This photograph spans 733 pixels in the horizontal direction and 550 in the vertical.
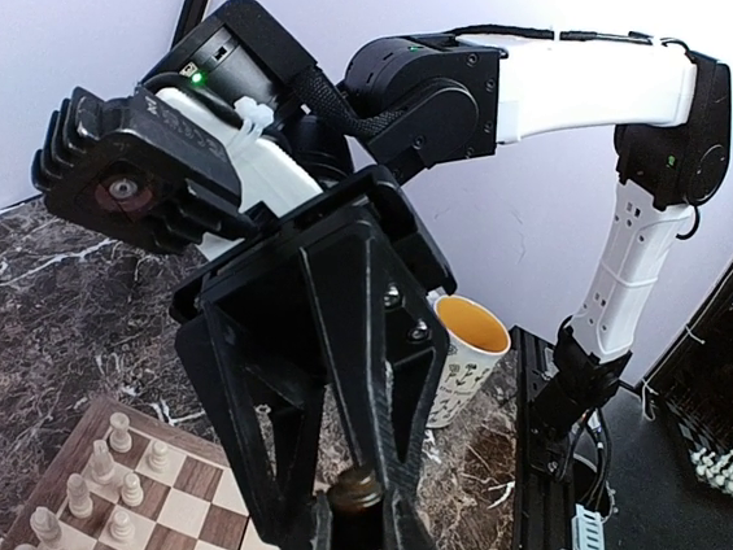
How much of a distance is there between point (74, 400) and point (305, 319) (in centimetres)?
28.3

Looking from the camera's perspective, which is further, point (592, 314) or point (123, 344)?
point (592, 314)

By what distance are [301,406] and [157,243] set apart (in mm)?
83

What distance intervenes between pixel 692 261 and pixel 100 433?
2.689 ft

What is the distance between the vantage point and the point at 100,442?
0.768ft

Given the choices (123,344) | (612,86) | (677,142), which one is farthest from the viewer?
(123,344)

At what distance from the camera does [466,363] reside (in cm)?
39.8

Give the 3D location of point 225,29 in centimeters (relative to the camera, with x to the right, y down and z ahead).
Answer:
(-5.9, -10.4, 16.3)

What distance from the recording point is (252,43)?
0.558 ft

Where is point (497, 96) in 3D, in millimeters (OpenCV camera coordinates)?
(66, -89, 206)

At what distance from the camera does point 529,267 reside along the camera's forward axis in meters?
0.69

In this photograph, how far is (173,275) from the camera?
1.617 ft

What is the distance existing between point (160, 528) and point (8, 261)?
1.163 ft

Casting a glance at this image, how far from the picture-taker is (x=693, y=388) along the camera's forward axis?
2.156 feet

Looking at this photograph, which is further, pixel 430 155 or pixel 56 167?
pixel 430 155

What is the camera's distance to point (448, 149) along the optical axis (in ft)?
0.67

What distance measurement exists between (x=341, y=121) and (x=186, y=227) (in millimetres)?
101

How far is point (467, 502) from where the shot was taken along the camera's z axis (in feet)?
1.27

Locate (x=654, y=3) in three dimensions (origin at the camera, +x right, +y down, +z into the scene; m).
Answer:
(0.428, -0.397, 0.476)

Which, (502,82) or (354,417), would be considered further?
(502,82)

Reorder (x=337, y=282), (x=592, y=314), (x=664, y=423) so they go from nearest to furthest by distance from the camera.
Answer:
(x=337, y=282)
(x=592, y=314)
(x=664, y=423)

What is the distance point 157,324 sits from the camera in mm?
420

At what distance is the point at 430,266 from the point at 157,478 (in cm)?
24.6
